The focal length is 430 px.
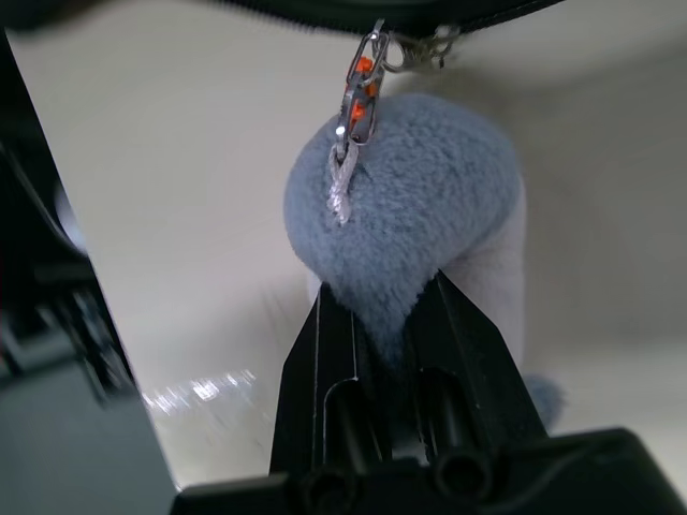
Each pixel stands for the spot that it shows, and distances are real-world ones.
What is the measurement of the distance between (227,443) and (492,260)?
12.4 centimetres

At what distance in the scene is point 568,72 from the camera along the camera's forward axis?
10.7 cm

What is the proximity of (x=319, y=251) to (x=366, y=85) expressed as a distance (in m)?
0.029

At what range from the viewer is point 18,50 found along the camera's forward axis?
0.503 feet

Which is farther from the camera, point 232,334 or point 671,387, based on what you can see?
point 232,334

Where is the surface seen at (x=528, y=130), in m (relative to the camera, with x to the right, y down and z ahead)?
(0.050, -0.033, 0.109)

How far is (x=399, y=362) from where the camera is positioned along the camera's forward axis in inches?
2.76

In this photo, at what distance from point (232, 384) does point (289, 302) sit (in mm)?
40

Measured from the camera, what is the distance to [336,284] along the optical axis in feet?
0.234

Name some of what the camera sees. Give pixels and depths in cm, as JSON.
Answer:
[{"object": "small metal clasp", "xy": [359, 91], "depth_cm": 6.9}, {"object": "small grey-blue plush charm", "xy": [404, 224], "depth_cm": 6.8}]

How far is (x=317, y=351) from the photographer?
0.218 ft

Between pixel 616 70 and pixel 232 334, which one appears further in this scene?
pixel 232 334

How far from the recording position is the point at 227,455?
0.519 feet

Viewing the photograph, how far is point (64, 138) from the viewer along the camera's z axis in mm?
153

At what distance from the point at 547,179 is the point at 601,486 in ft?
0.274

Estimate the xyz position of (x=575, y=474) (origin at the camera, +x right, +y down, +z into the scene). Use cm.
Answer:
(2.6, 2.4, 4.6)

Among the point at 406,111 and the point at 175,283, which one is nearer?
the point at 406,111

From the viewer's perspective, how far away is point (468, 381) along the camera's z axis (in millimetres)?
61
